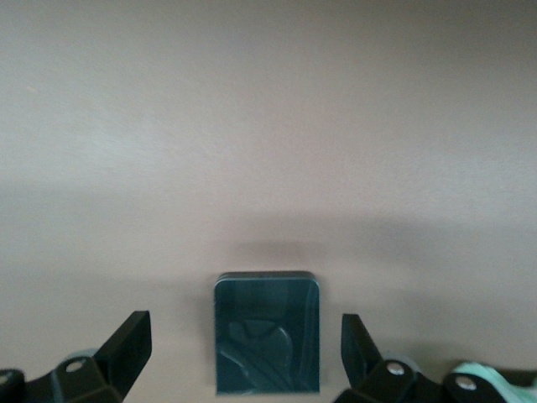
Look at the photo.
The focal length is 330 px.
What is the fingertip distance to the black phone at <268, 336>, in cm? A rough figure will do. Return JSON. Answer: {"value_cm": 6}
